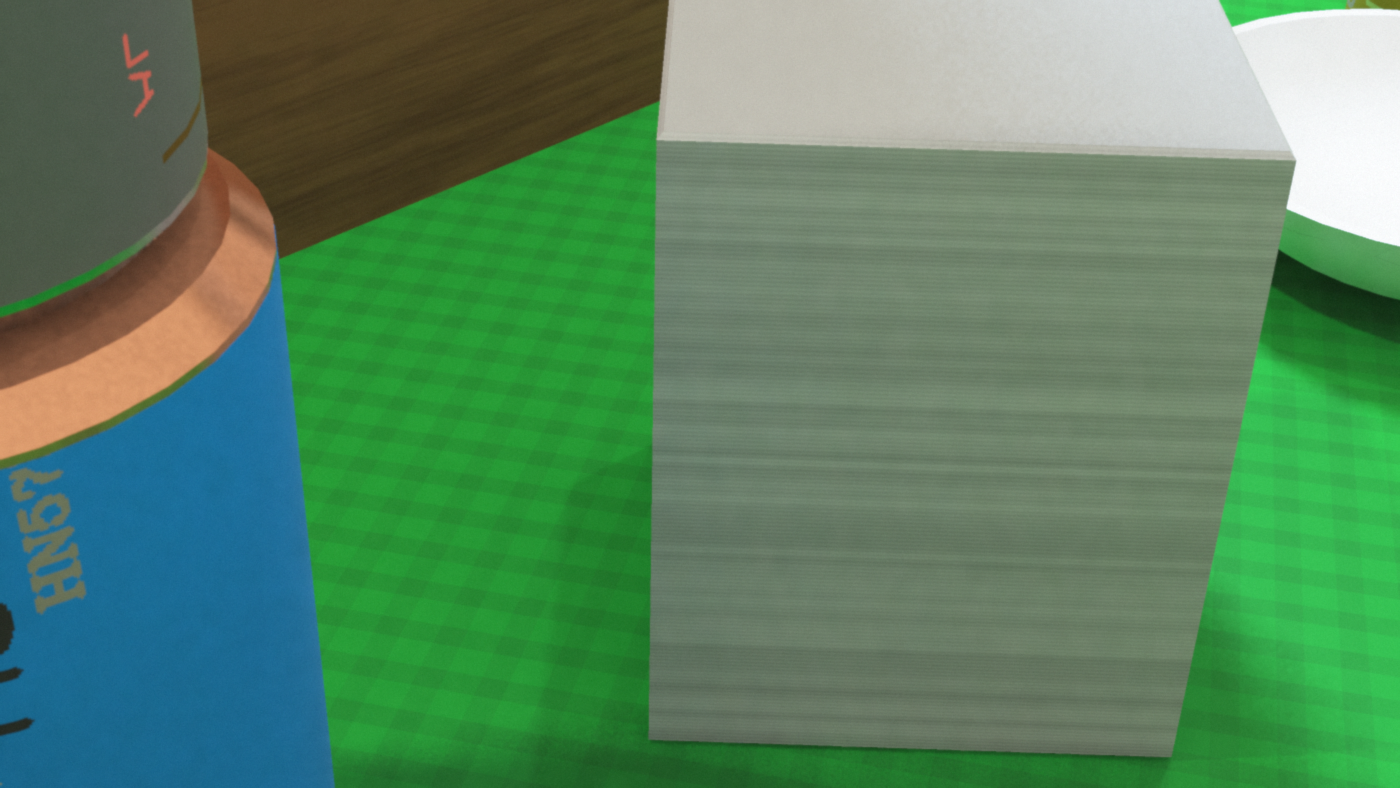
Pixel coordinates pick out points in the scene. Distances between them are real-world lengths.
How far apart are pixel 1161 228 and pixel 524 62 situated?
218mm

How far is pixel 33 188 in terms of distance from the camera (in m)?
0.168

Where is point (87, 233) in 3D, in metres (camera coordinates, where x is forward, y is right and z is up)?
(0.174, -0.053, 0.014)

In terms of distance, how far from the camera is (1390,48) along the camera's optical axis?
1.496 feet

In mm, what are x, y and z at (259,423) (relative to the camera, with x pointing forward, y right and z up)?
(193, -42, -3)

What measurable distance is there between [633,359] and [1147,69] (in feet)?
0.474

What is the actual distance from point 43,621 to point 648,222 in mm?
256

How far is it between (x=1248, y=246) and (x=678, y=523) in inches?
3.23

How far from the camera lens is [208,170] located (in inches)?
7.97

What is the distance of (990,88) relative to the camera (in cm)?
25.1

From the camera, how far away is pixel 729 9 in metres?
0.270

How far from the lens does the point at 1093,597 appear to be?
0.276 metres

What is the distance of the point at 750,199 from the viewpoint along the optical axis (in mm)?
243

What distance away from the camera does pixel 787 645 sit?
0.282 m

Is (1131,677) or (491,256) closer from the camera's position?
(1131,677)

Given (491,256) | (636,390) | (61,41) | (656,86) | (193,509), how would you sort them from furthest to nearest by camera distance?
(656,86), (491,256), (636,390), (193,509), (61,41)

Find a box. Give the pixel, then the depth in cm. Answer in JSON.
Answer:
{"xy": [949, 365], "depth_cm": 25.5}

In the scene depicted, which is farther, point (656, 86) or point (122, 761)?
point (656, 86)
